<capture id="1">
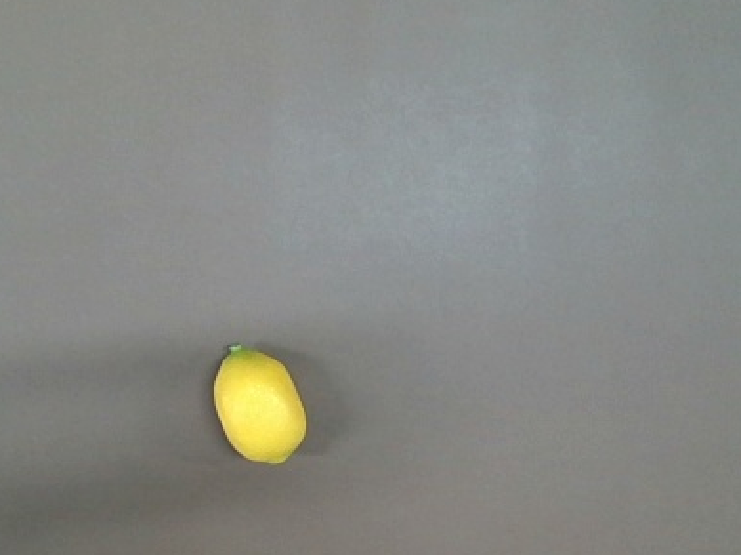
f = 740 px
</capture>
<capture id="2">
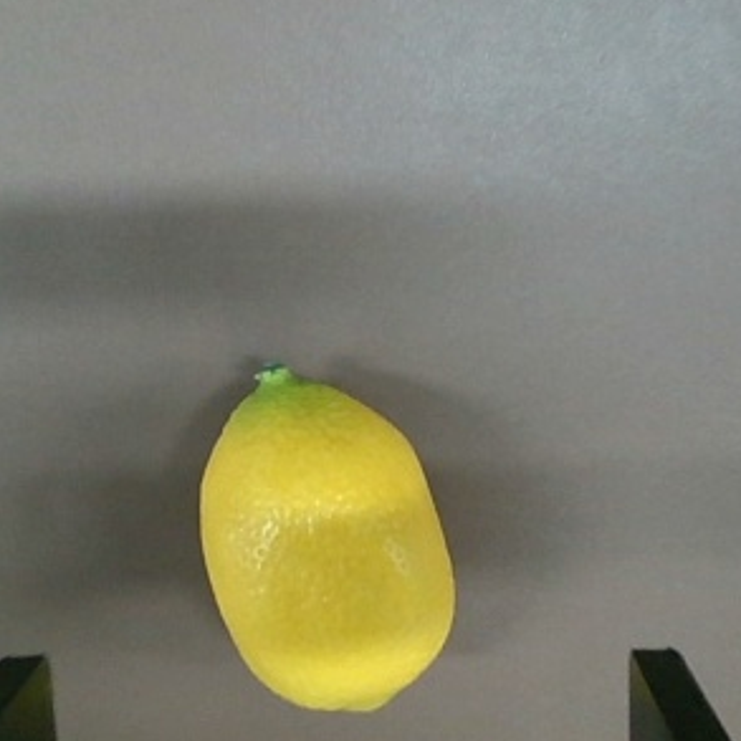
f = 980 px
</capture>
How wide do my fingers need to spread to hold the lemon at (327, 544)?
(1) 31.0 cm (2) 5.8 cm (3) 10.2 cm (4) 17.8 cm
2

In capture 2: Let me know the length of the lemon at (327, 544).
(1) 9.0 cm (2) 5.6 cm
1

